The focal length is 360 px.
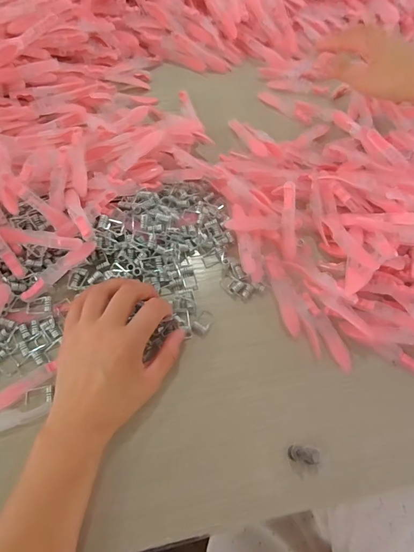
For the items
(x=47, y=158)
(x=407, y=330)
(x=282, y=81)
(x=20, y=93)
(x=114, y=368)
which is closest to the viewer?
(x=114, y=368)

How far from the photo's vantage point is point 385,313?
1.069 ft

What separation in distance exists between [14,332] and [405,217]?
37.4cm

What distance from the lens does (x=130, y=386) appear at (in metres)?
0.280

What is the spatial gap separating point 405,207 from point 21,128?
402mm

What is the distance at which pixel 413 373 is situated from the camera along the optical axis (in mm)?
321

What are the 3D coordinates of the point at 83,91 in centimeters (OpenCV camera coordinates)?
(-14.6, -21.7, 42.3)

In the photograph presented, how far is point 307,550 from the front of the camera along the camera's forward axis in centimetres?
46.3

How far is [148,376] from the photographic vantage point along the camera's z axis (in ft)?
0.952

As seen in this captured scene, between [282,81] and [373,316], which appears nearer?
[373,316]

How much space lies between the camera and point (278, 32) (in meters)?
0.466

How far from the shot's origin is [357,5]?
493 millimetres

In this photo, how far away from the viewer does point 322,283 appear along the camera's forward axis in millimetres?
336

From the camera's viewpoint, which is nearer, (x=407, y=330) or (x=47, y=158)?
(x=407, y=330)

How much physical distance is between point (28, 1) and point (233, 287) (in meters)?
0.398

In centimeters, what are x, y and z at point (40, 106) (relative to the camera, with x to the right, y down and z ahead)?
(-18.7, -19.1, 40.4)

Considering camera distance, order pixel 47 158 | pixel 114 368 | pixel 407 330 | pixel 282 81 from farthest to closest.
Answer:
pixel 282 81 → pixel 47 158 → pixel 407 330 → pixel 114 368

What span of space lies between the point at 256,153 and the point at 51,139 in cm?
21.8

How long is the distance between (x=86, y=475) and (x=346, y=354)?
236 mm

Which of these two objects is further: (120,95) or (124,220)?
(120,95)

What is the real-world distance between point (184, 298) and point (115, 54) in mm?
324

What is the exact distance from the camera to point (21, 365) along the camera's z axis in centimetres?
31.9

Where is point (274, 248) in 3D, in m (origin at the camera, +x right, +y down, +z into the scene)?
(0.068, -0.028, 0.361)
